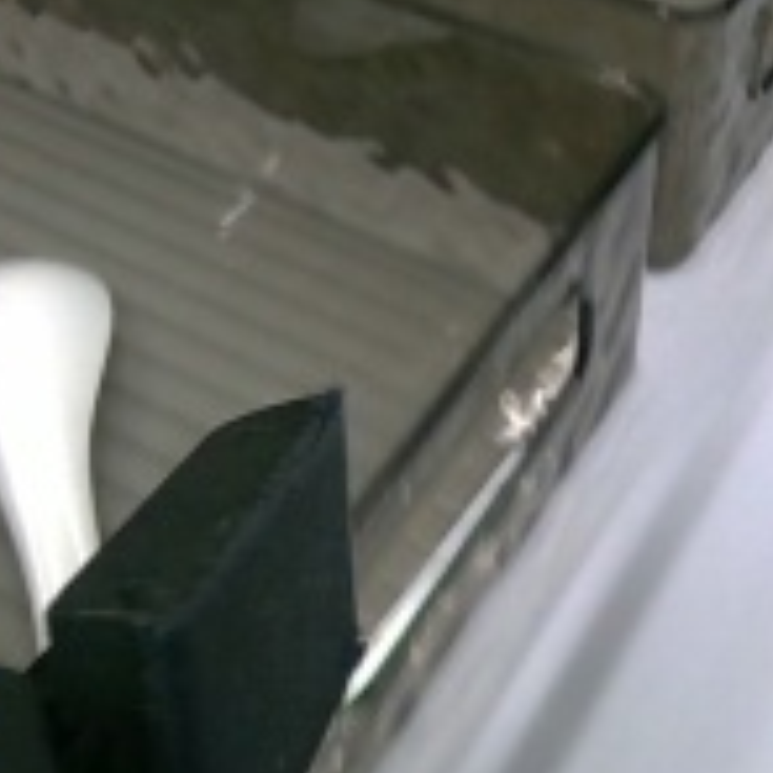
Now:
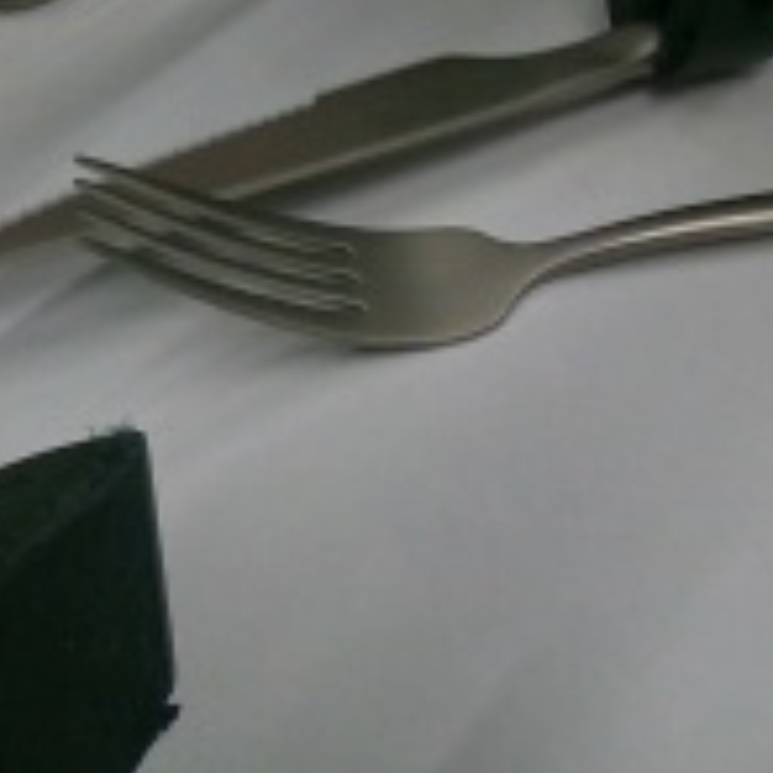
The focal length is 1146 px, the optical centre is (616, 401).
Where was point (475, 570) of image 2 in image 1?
out of view
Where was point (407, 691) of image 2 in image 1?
out of view
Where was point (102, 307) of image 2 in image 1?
out of view
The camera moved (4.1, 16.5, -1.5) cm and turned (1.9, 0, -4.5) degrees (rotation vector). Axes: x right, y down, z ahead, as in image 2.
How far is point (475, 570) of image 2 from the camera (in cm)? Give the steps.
Match in image 1: out of view, so can't triangulate
Estimated depth ≈ 14.7 cm
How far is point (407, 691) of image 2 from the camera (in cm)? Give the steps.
Match in image 1: out of view, so can't triangulate
Estimated depth ≈ 13.6 cm
